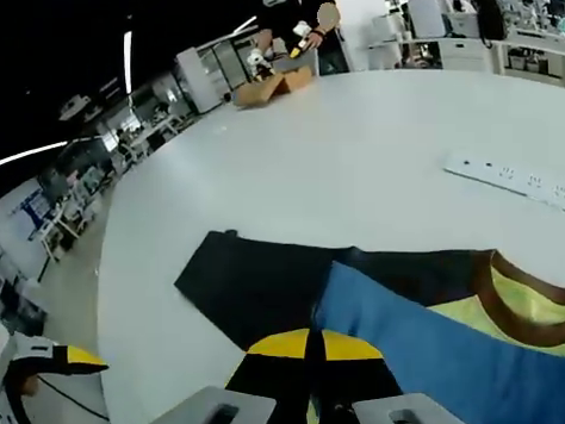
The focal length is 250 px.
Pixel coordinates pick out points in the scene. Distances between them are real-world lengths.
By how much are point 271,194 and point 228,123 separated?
750 millimetres

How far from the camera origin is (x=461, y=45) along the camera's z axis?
1.231 metres

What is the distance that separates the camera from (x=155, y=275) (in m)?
0.375

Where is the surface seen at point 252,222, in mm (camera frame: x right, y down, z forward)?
(-46, 15, 376)

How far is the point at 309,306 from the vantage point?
226 millimetres

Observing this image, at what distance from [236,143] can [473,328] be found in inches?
28.43

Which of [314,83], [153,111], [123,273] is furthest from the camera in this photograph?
[153,111]

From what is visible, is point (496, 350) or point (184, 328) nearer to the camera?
point (496, 350)

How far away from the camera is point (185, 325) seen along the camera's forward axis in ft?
0.881

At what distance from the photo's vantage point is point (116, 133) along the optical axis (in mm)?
4425

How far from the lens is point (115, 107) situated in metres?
4.374

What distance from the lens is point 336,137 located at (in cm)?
49.3

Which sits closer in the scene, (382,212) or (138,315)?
(382,212)

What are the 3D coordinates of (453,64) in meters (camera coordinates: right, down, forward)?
(1.310, -1.185, 1.396)

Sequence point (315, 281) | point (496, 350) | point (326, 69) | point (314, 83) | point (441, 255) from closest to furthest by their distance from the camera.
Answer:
point (496, 350) → point (441, 255) → point (315, 281) → point (314, 83) → point (326, 69)

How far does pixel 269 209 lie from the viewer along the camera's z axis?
1.262 ft

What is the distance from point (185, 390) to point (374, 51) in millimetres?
2775

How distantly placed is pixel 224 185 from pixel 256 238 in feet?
0.733

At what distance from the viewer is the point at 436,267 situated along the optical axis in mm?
196

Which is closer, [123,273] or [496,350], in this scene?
[496,350]

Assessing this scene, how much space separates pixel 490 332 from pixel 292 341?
0.162 meters

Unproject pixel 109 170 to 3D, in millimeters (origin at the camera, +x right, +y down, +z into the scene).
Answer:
(-3625, -835, 4281)

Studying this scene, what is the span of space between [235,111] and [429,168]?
1.113m
